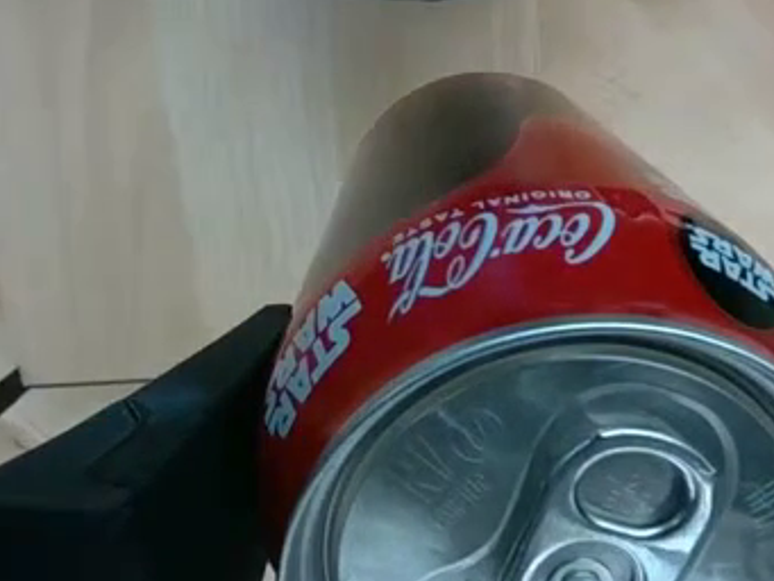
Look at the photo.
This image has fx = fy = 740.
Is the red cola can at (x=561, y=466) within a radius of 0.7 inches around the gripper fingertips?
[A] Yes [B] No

[B] No

